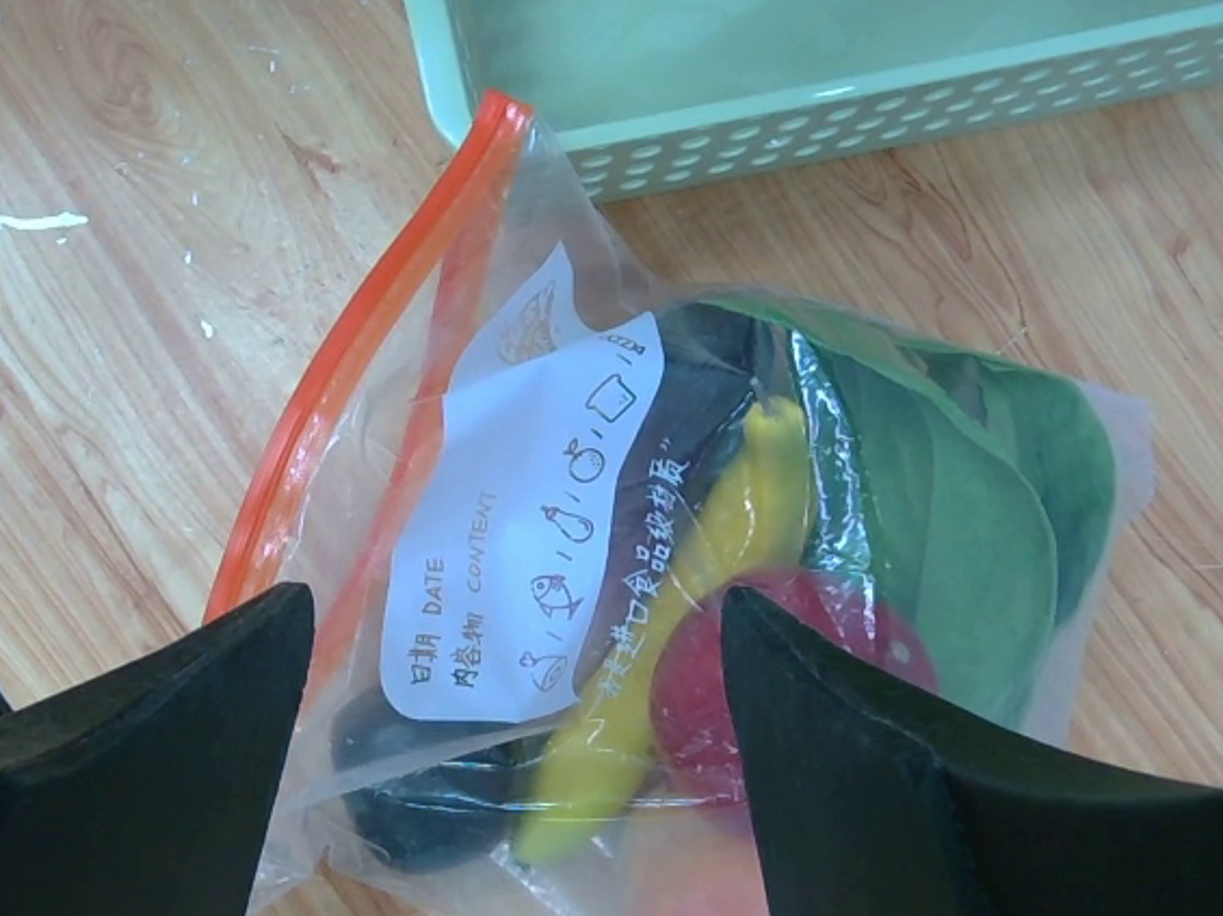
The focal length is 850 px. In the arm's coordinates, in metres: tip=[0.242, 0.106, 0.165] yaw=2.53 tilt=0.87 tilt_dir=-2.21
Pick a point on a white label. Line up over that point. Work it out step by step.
White label: pixel (501, 555)
Where the gripper would land: (516, 581)
Gap right in the image ~ -0.003 m
Gap up in the image ~ 0.006 m
Image right, in the arm's axes = (cos(yaw), sin(yaw)) = (cos(2.53), sin(2.53)) = (-0.819, 0.574)
Image up, in the arm's axes = (-sin(yaw), cos(yaw)) = (-0.574, -0.819)
Move = gap right * image right + gap up * image up = -0.003 * (-0.819, 0.574) + 0.006 * (-0.574, -0.819) = (-0.001, -0.007) m
Target = tip + move = (0.242, 0.106) + (-0.001, -0.007) = (0.241, 0.099) m
Distance to move = sqrt((-0.001)**2 + (-0.007)**2) = 0.007 m
Lined up already (within 0.02 m)? 0.007 < 0.02, so yes
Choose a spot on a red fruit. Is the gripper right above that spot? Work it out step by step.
Red fruit: pixel (693, 724)
Where the gripper would land: (516, 581)
Gap right in the image ~ 0.045 m
Gap up in the image ~ -0.038 m
Image right, in the arm's axes = (cos(yaw), sin(yaw)) = (cos(2.53), sin(2.53)) = (-0.819, 0.574)
Image up, in the arm's axes = (-sin(yaw), cos(yaw)) = (-0.574, -0.819)
Move = gap right * image right + gap up * image up = 0.045 * (-0.819, 0.574) + (-0.038) * (-0.574, -0.819) = (-0.015, 0.057) m
Target = tip + move = (0.242, 0.106) + (-0.015, 0.057) = (0.227, 0.163) m
Distance to move = sqrt((-0.015)**2 + 0.057**2) = 0.059 m
Lined up (within 0.02 m)? 0.059 >= 0.02, so no
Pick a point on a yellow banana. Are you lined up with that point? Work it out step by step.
Yellow banana: pixel (756, 514)
Where the gripper would land: (516, 581)
Gap right in the image ~ 0.061 m
Gap up in the image ~ 0.016 m
Image right, in the arm's axes = (cos(yaw), sin(yaw)) = (cos(2.53), sin(2.53)) = (-0.819, 0.574)
Image up, in the arm's axes = (-sin(yaw), cos(yaw)) = (-0.574, -0.819)
Move = gap right * image right + gap up * image up = 0.061 * (-0.819, 0.574) + 0.016 * (-0.574, -0.819) = (-0.059, 0.022) m
Target = tip + move = (0.242, 0.106) + (-0.059, 0.022) = (0.183, 0.128) m
Distance to move = sqrt((-0.059)**2 + 0.022**2) = 0.063 m
Lined up (within 0.02 m)? 0.063 >= 0.02, so no
